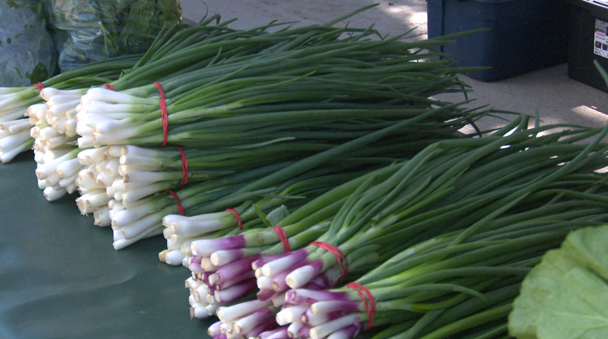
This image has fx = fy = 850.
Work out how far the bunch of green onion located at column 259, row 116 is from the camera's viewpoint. 82.0 cm
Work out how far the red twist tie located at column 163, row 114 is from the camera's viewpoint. 83.2 cm
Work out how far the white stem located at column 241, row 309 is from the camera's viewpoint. 70.0 cm
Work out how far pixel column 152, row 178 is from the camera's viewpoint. 81.7 cm
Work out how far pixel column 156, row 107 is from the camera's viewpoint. 84.3 cm
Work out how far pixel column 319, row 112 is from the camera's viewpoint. 83.7 cm
